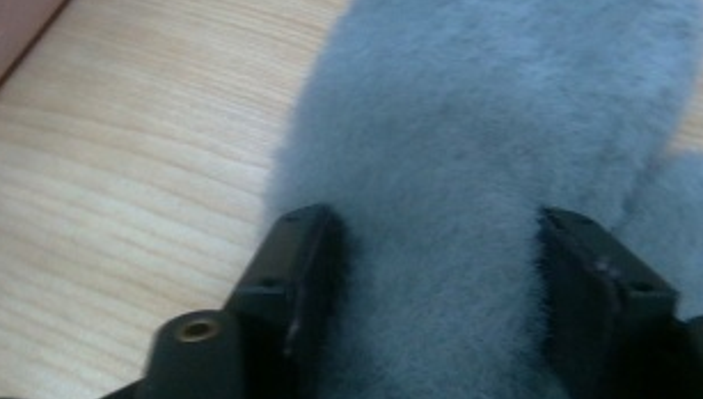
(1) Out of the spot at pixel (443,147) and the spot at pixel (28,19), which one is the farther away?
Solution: the spot at pixel (28,19)
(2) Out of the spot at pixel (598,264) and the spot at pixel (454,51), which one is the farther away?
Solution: the spot at pixel (454,51)
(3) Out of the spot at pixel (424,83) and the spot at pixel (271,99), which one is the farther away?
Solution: the spot at pixel (271,99)
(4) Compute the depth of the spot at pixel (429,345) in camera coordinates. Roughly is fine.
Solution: 92 millimetres
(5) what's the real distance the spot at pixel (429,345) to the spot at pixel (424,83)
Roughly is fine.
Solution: 69 millimetres
